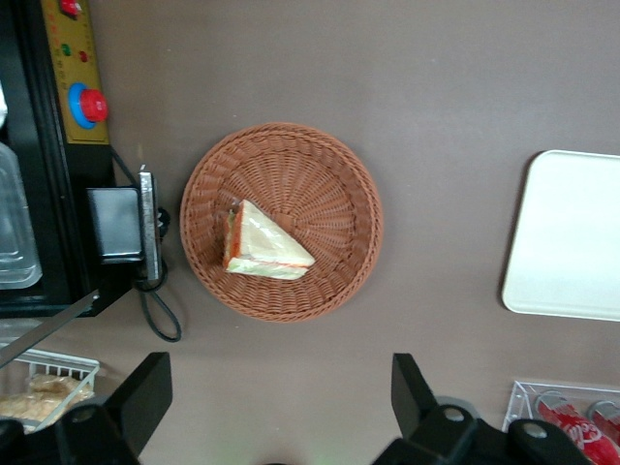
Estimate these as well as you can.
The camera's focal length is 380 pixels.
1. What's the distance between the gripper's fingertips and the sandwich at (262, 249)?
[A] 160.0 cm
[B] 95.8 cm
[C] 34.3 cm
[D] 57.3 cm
C
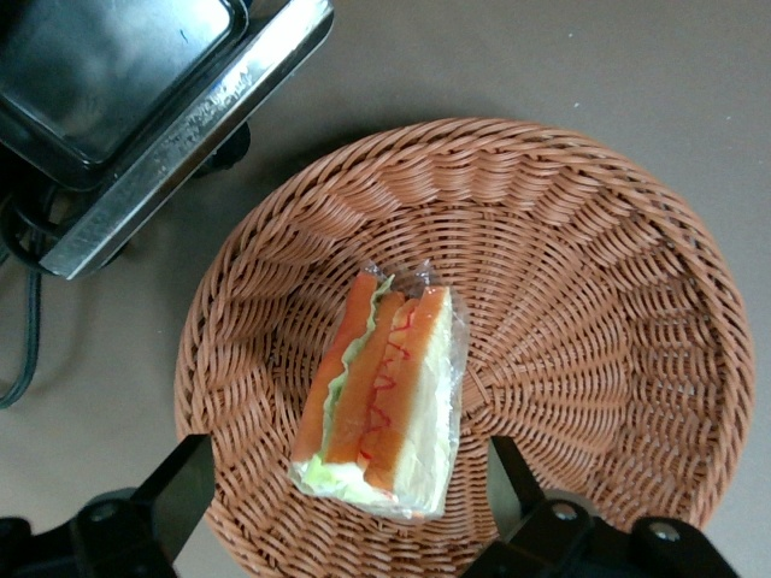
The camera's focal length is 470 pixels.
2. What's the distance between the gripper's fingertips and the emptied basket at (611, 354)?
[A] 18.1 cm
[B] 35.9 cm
A
